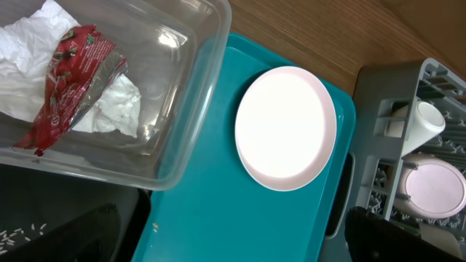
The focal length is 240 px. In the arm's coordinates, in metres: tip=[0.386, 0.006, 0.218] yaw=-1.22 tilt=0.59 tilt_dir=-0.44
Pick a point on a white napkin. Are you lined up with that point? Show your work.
White napkin: pixel (30, 37)
Spot straight below the gripper: (171, 161)
Offset right in the picture ~ -0.115 m
Offset up in the picture ~ 0.112 m
Picture right, in the arm's axes = (cos(yaw), sin(yaw)) = (cos(-1.22), sin(-1.22)) = (0.344, -0.939)
Picture up, in the arm's axes = (-sin(yaw), cos(yaw)) = (0.939, 0.344)
Move = offset right * picture right + offset up * picture up = -0.115 * (0.344, -0.939) + 0.112 * (0.939, 0.344) = (0.066, 0.147) m
Goal = tip + move = (0.386, 0.006) + (0.066, 0.147) = (0.452, 0.153) m
Length of the move = sqrt(0.066**2 + 0.147**2) = 0.161 m
Lined up (within 0.02 m)? 0.161 >= 0.02, so no
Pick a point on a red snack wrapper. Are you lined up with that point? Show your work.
Red snack wrapper: pixel (86, 65)
Spot straight below the gripper: (171, 161)
Offset right in the picture ~ -0.068 m
Offset up in the picture ~ 0.087 m
Picture right, in the arm's axes = (cos(yaw), sin(yaw)) = (cos(-1.22), sin(-1.22)) = (0.344, -0.939)
Picture up, in the arm's axes = (-sin(yaw), cos(yaw)) = (0.939, 0.344)
Move = offset right * picture right + offset up * picture up = -0.068 * (0.344, -0.939) + 0.087 * (0.939, 0.344) = (0.058, 0.094) m
Goal = tip + move = (0.386, 0.006) + (0.058, 0.094) = (0.444, 0.100) m
Length of the move = sqrt(0.058**2 + 0.094**2) = 0.110 m
Lined up (within 0.02 m)? 0.110 >= 0.02, so no
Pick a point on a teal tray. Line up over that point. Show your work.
Teal tray: pixel (227, 220)
Spot straight below the gripper: (171, 161)
Offset right in the picture ~ 0.099 m
Offset up in the picture ~ -0.112 m
Picture right, in the arm's axes = (cos(yaw), sin(yaw)) = (cos(-1.22), sin(-1.22)) = (0.344, -0.939)
Picture up, in the arm's axes = (-sin(yaw), cos(yaw)) = (0.939, 0.344)
Move = offset right * picture right + offset up * picture up = 0.099 * (0.344, -0.939) + (-0.112) * (0.939, 0.344) = (-0.071, -0.131) m
Goal = tip + move = (0.386, 0.006) + (-0.071, -0.131) = (0.315, -0.125) m
Length of the move = sqrt((-0.071)**2 + (-0.131)**2) = 0.149 m
Lined up before the move (within 0.02 m)? 0.149 >= 0.02, so no
